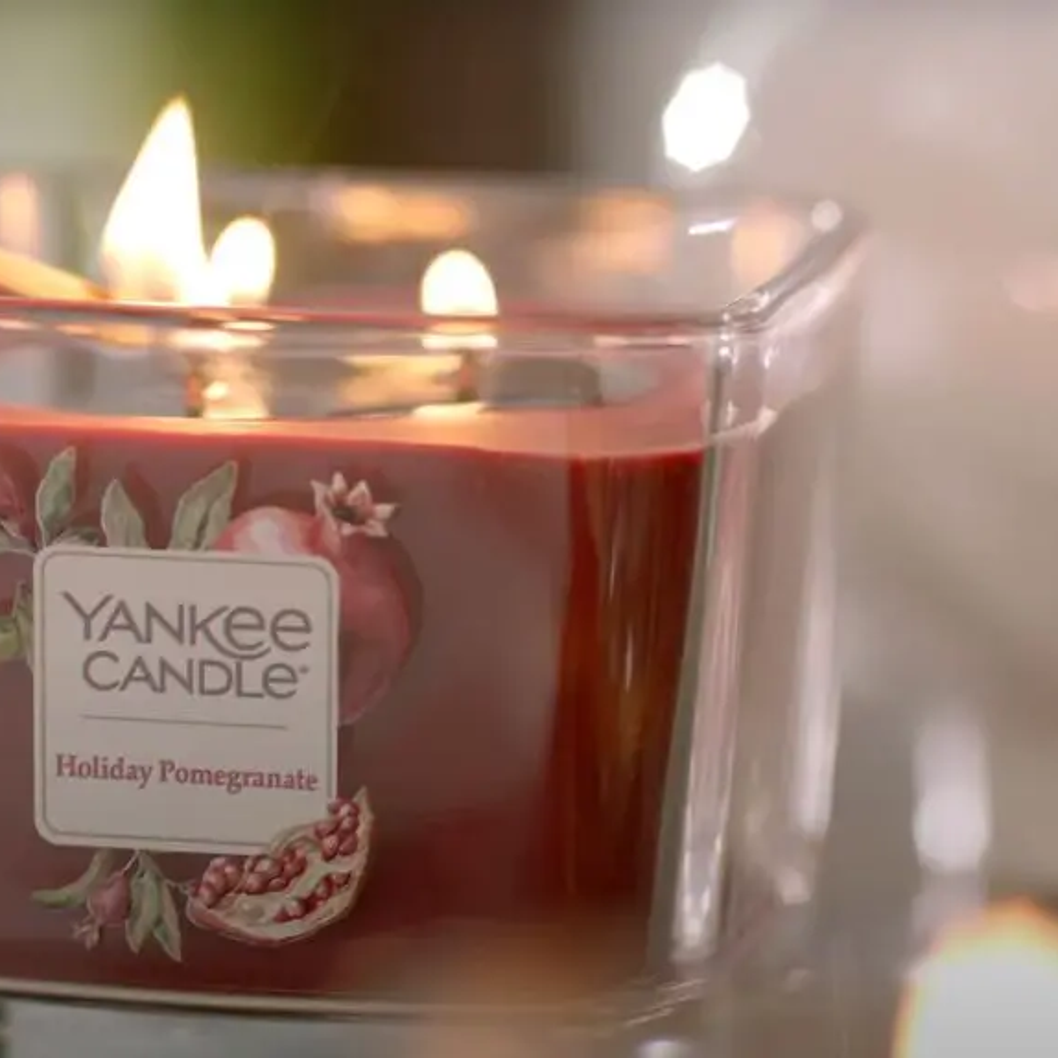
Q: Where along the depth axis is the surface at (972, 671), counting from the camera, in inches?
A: roughly 19.2 inches
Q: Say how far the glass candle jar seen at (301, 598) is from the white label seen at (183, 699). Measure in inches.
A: roughly 0.7 inches
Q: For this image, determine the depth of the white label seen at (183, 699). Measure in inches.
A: roughly 13.9 inches
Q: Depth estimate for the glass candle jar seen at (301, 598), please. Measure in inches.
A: roughly 13.7 inches
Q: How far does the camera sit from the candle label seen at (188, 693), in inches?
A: roughly 13.9 inches
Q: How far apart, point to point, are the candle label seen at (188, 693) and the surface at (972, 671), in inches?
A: roughly 7.0 inches
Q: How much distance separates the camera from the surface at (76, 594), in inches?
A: roughly 13.9 inches
